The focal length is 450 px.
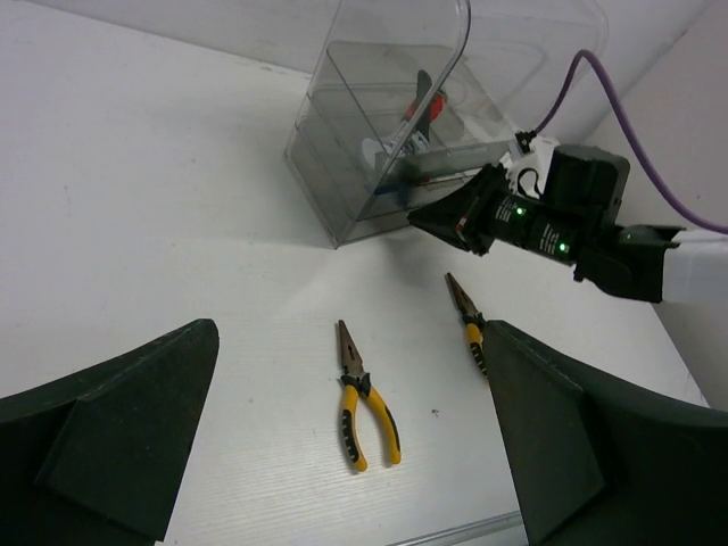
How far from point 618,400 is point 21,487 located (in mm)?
98

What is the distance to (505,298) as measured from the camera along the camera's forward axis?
0.643 m

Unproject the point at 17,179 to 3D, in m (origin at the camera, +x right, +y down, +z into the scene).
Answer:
(-0.350, -0.100, 0.440)

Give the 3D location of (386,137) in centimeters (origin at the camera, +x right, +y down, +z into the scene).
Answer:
(2.0, -14.8, 46.2)

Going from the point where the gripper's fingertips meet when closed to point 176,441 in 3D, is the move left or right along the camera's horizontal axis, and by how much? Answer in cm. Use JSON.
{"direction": "left", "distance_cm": 4.5}

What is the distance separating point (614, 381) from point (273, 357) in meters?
0.396

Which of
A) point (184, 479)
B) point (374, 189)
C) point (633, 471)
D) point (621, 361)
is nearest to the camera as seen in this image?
point (633, 471)

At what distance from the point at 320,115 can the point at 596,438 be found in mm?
500

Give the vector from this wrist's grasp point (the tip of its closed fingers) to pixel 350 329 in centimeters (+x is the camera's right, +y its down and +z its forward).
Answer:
(-1.3, 4.1, 35.9)

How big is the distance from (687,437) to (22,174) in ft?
1.851

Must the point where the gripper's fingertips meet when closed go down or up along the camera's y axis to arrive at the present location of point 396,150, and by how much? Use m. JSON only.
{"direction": "up", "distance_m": 0.146}

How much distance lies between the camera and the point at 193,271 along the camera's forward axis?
1.531 ft

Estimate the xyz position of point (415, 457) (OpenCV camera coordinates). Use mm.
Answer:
(50, 184, 457)

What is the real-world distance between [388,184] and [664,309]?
0.621 metres

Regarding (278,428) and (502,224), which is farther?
(502,224)

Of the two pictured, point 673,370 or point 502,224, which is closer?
point 502,224

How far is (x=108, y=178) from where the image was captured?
483 mm

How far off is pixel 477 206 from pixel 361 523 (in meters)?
0.343

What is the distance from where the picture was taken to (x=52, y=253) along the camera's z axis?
1.368 ft

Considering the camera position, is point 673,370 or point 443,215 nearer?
point 443,215

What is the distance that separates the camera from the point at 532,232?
18.74 inches

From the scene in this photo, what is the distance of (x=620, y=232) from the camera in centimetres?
43.6

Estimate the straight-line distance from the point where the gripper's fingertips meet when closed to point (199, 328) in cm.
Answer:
4.8

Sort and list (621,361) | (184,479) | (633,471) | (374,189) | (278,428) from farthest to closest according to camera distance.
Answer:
(621,361) → (374,189) → (278,428) → (184,479) → (633,471)

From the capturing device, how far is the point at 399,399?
19.16 inches

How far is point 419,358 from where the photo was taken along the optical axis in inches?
20.73

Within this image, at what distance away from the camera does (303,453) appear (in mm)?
415
